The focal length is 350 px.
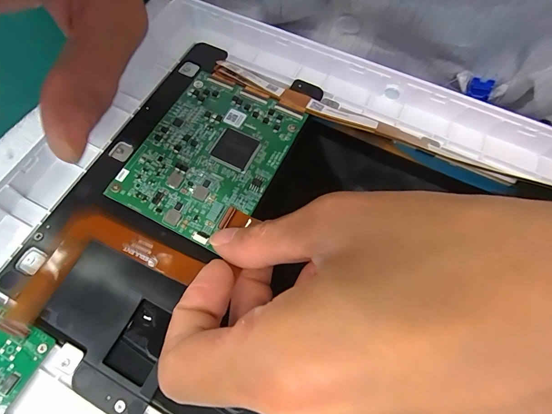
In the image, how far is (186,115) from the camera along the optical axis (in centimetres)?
18.8

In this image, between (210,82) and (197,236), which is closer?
(197,236)

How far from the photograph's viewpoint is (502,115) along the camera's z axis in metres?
0.20

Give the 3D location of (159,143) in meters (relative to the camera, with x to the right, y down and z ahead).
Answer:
(-0.062, -0.034, 0.179)

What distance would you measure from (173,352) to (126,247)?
72mm

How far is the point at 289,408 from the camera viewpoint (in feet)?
0.26

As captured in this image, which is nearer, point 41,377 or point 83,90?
point 83,90

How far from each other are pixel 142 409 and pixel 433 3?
26.2cm

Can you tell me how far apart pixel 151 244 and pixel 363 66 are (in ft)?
0.52

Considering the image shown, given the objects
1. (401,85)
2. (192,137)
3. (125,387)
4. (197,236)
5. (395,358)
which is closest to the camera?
(395,358)

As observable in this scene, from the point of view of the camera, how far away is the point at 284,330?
83 millimetres

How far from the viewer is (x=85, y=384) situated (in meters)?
0.13

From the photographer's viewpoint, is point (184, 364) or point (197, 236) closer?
point (184, 364)

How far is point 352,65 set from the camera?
213 millimetres

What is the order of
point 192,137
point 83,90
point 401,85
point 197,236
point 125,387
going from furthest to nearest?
point 401,85
point 192,137
point 197,236
point 125,387
point 83,90

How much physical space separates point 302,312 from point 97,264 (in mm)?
110

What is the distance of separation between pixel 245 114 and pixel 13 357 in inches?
6.21

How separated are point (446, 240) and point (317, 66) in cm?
16.3

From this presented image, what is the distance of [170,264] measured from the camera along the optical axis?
0.508ft

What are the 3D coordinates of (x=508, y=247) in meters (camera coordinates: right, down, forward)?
(0.055, 0.010, 0.089)

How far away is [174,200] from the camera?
0.543 ft

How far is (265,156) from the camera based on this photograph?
0.596ft

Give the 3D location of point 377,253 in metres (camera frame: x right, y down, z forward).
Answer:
(0.026, 0.012, 0.095)
